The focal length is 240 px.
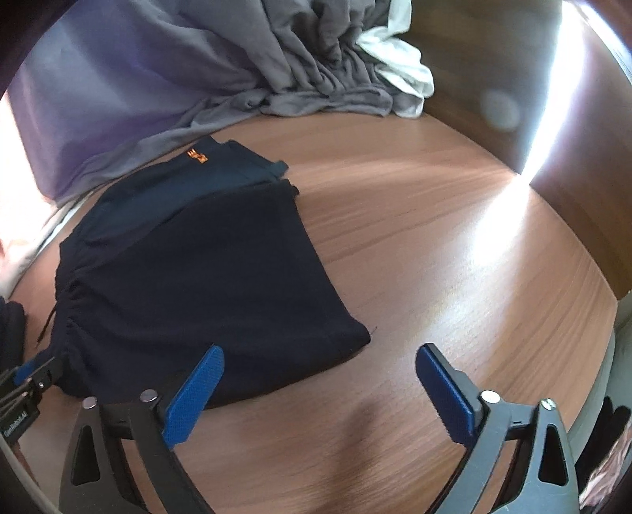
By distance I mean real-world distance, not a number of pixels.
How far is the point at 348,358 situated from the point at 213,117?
0.436m

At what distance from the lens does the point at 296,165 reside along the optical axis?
0.286 metres

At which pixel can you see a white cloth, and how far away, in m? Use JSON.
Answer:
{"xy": [399, 67], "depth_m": 0.300}

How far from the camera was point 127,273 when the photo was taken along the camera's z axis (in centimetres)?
18.6

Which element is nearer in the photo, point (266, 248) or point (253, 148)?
point (266, 248)

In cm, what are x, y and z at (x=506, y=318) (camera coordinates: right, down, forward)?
(17.5, 4.7, 17.7)

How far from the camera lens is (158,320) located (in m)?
0.165

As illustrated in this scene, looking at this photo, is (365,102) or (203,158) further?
(365,102)

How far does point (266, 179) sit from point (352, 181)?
0.100 m

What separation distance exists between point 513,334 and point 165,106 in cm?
58.9

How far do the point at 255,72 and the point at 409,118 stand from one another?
0.296 m

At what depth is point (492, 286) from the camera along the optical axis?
19.6cm

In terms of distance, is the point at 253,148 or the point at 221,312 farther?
the point at 253,148

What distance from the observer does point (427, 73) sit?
31.3cm

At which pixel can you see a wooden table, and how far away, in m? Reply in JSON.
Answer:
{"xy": [415, 245], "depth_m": 0.222}

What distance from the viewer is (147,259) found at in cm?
19.2

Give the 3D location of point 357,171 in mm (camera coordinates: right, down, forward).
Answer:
(45, -120, 279)

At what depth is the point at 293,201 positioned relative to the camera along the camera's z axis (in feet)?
0.750

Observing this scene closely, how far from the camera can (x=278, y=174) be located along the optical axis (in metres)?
0.270
